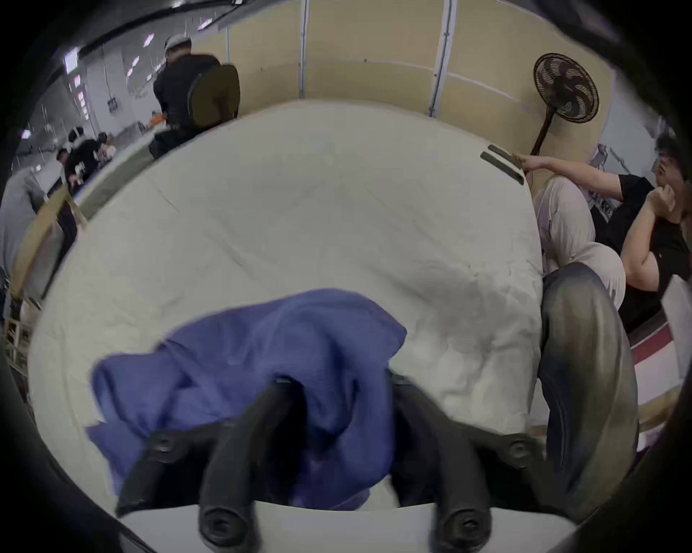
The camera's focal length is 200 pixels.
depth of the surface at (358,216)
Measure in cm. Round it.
Approximately 27 centimeters.
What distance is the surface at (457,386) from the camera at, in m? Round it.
Approximately 0.15 meters.
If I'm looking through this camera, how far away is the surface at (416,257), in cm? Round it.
Approximately 23 centimeters.
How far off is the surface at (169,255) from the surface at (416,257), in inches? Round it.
Approximately 13 inches.
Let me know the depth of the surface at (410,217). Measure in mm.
Approximately 272 millimeters.
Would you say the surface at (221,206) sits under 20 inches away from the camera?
Yes.
